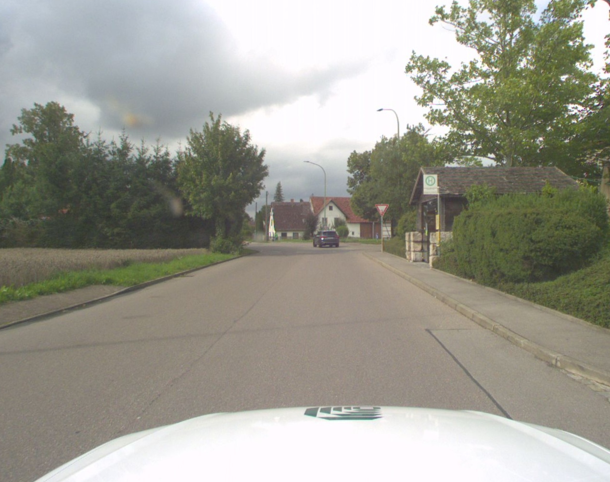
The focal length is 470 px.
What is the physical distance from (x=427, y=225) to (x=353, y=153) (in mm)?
28224

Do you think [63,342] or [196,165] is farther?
[196,165]

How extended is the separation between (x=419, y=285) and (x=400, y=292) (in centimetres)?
121

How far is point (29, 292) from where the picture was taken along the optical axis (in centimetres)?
1088

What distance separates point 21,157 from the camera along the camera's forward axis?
247 feet

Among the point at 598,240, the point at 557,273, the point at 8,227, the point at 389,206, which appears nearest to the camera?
the point at 598,240

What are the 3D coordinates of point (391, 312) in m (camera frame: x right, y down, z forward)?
(1.62, 1.30, 8.52)

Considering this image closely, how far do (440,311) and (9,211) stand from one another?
39.2m

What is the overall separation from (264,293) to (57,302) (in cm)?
456

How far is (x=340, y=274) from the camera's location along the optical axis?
54.6 feet

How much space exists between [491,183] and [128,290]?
12690 mm

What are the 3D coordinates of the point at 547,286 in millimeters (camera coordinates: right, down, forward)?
(4110, 770, 7651)

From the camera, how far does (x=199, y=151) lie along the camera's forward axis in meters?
31.4

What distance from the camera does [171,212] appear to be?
114ft

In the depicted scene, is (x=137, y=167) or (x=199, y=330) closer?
(x=199, y=330)

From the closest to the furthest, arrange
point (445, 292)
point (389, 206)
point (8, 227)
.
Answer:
point (445, 292)
point (389, 206)
point (8, 227)

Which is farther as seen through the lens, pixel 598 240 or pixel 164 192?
pixel 164 192

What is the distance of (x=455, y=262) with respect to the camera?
1284 cm

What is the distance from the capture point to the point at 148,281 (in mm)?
15005

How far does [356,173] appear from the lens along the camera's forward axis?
157 feet

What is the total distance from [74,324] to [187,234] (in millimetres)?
28009

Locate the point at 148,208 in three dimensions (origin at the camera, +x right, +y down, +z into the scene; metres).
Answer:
(-11.60, -2.46, 35.77)

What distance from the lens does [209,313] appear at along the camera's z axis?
9.05 meters
